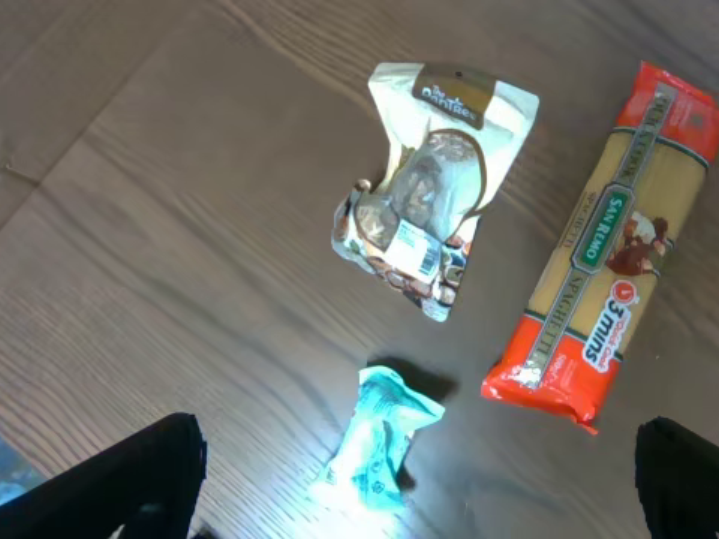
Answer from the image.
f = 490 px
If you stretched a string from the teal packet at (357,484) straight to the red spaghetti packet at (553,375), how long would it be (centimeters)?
17.5 centimeters
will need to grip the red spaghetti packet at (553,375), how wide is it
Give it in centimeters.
8.4 centimeters
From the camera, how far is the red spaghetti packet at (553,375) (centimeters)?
38.5 centimeters
